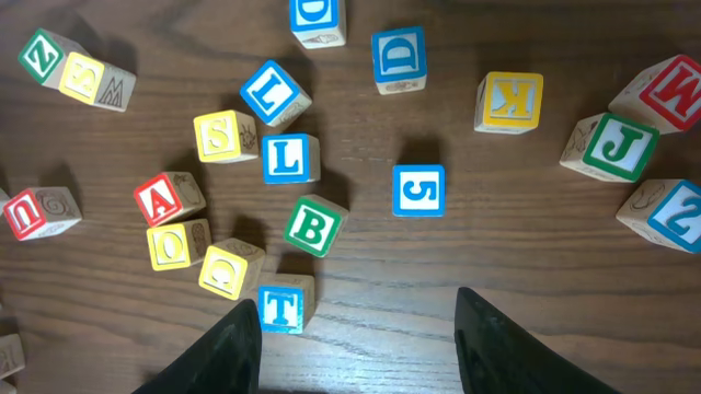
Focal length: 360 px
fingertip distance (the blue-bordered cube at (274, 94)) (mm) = 167
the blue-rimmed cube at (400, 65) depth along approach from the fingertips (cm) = 15
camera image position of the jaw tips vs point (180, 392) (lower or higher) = higher
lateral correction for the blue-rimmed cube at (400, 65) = right
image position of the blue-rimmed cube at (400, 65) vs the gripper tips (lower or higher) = higher
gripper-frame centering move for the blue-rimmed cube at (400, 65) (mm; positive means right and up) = [30, 54]
